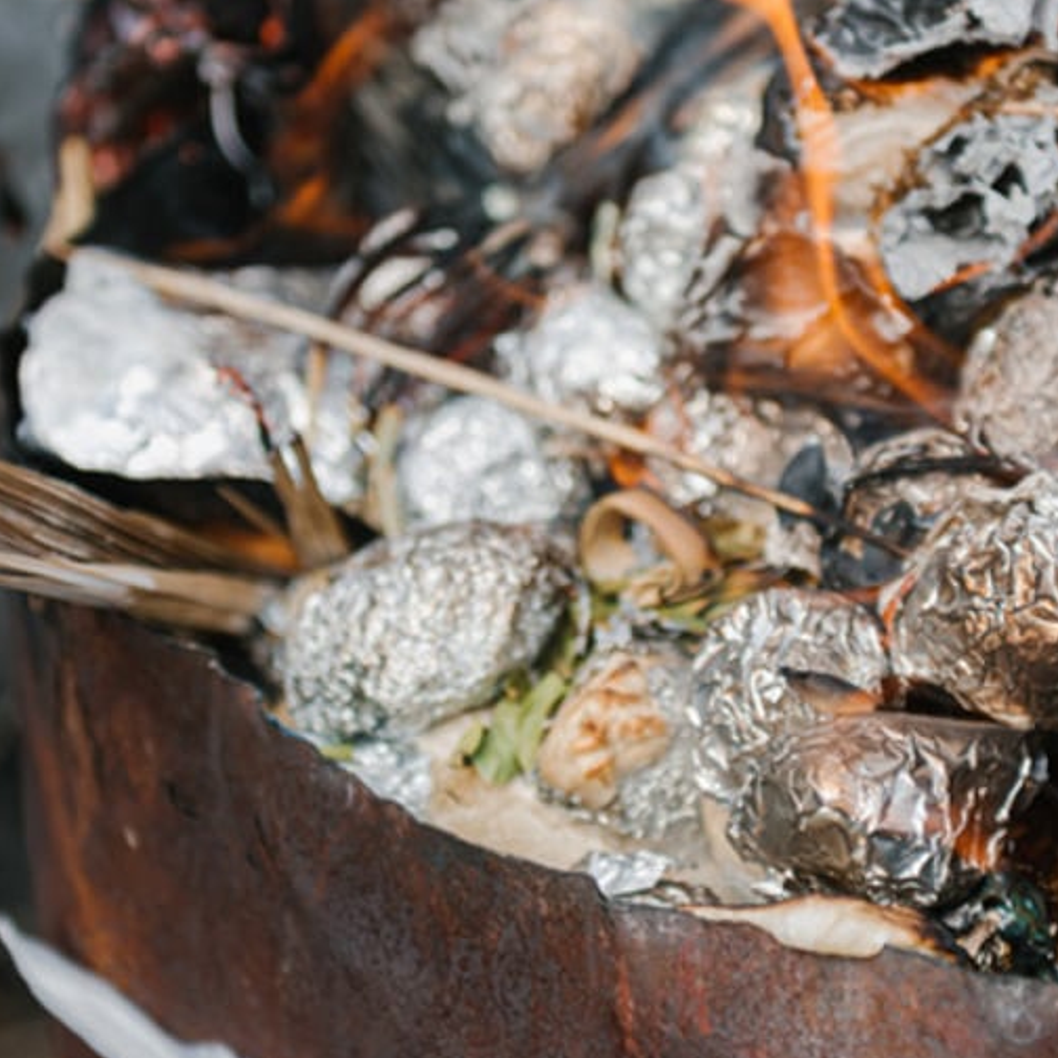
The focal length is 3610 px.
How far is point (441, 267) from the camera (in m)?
0.95
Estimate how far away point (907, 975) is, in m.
0.76
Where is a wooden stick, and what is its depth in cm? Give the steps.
Location: (429, 370)
Edge pixels: (70, 255), (817, 511)
Apparent span = sqrt((817 - 70)**2 + (511 - 255)**2) = 790 px
True span ~ 19.8 cm
Depth = focal length * true span / apparent span = 3610 * 19.8 / 790 = 90.5 cm
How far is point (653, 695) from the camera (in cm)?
84.4
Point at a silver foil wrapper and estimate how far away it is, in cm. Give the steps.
Location: (168, 385)
Edge pixels: (24, 349), (351, 425)
Apparent span = sqrt((351 - 24)**2 + (425 - 349)**2) = 336 px
True span ~ 8.5 cm
Depth = focal length * true span / apparent span = 3610 * 8.5 / 336 = 91.3 cm
